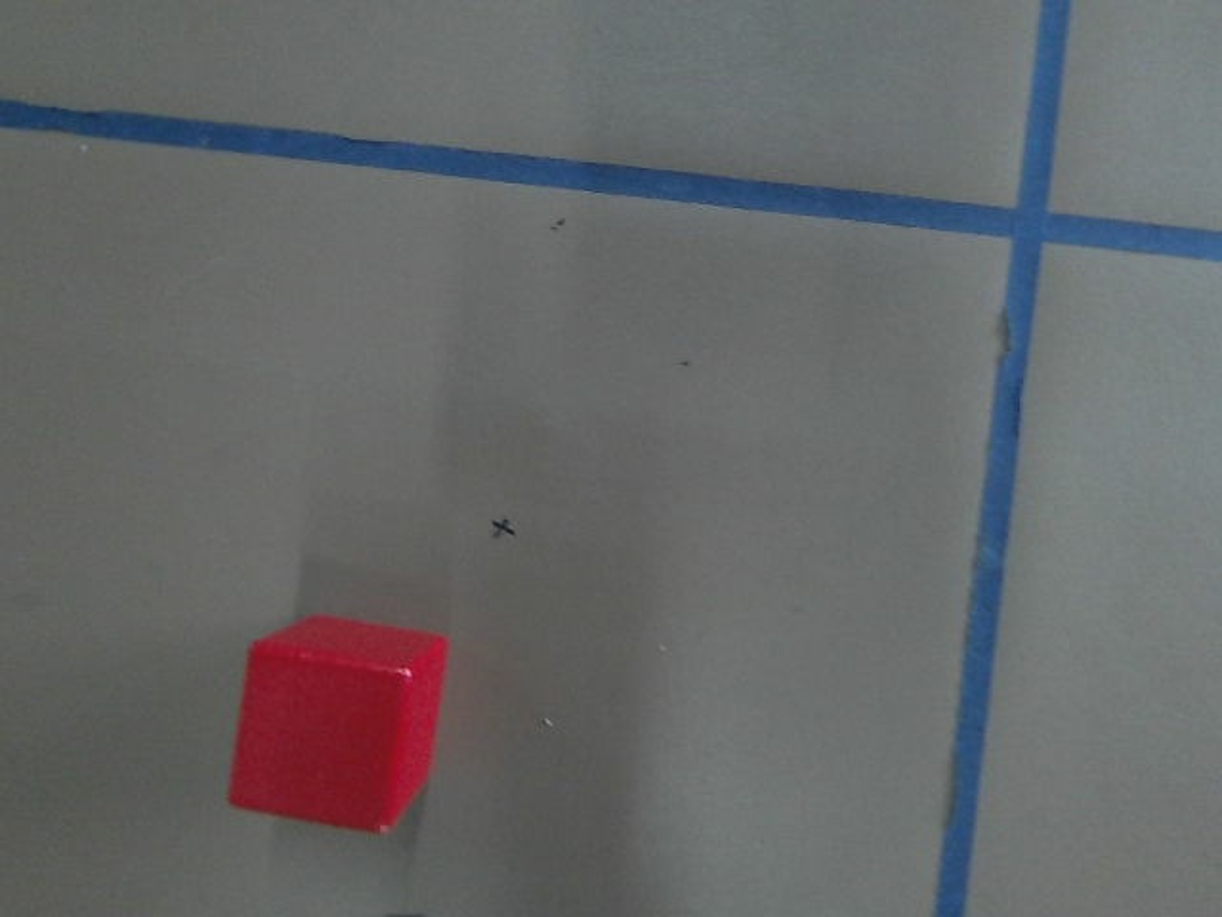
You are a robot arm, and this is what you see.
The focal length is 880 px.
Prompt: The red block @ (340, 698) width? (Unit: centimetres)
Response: Somewhere near 6.2 centimetres.

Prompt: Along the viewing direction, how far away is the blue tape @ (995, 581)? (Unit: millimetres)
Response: 300 millimetres or so.

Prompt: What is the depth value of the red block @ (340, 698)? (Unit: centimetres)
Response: It's about 26.3 centimetres away.

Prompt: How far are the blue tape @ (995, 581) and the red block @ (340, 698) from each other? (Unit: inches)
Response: That's roughly 8.5 inches.

